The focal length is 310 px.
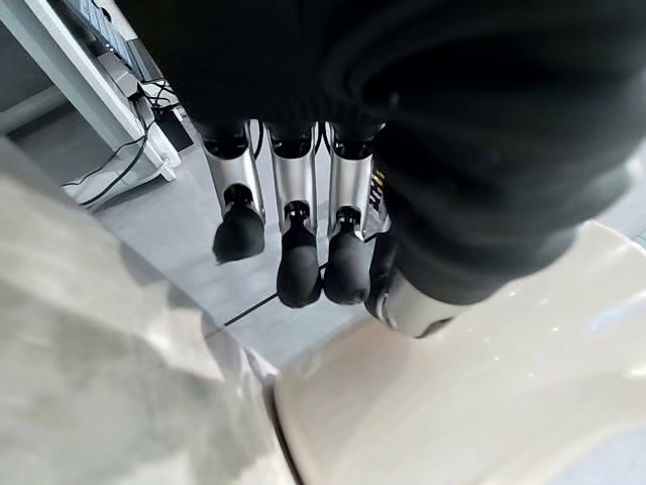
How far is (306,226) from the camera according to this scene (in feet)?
0.525

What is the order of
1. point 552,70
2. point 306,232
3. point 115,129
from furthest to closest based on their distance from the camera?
point 115,129 → point 306,232 → point 552,70

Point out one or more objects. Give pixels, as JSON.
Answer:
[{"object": "cup", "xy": [483, 405]}]

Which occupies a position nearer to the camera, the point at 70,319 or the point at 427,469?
the point at 70,319

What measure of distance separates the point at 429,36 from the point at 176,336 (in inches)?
3.72

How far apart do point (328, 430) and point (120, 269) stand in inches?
3.61

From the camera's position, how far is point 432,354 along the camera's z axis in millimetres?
131

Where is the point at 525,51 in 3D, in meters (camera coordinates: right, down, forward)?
(0.027, -0.029, 0.043)

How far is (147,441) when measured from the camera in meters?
0.069

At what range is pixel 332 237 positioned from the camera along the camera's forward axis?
6.08 inches

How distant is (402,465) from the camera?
12.4cm

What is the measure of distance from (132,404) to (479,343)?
12.2 centimetres

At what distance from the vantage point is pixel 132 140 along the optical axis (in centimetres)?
59.0

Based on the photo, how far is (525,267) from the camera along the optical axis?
68 millimetres

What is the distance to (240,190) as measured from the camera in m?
0.141

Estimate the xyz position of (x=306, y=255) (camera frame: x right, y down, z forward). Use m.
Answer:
(-0.011, -0.003, 0.148)

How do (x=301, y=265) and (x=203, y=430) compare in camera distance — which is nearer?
(x=203, y=430)

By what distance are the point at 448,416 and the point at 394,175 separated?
104 millimetres
